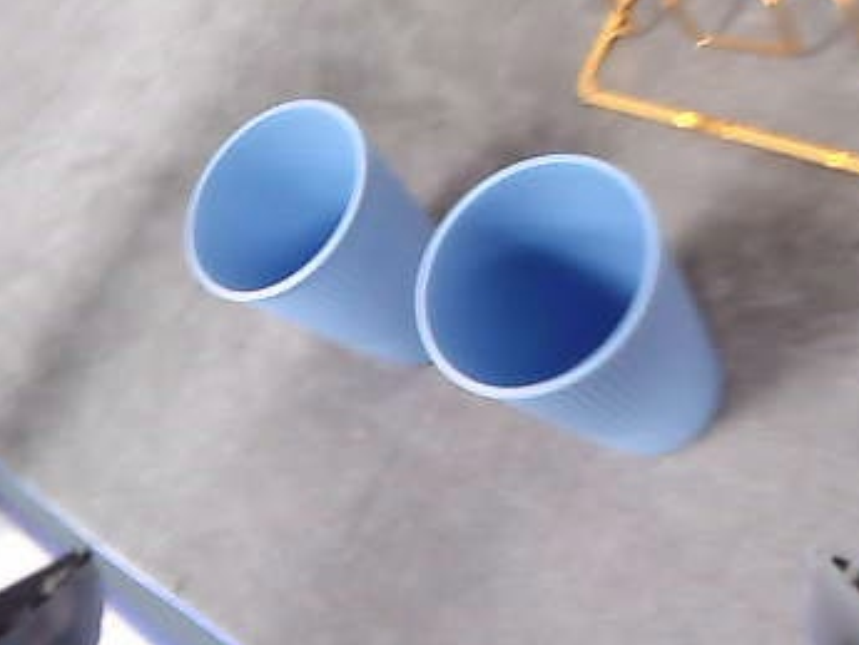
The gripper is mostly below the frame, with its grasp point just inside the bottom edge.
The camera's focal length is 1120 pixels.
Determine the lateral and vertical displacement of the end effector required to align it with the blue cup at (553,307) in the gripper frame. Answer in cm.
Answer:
2.9 cm right / 6.3 cm down
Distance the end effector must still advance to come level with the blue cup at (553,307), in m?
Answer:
0.304 m
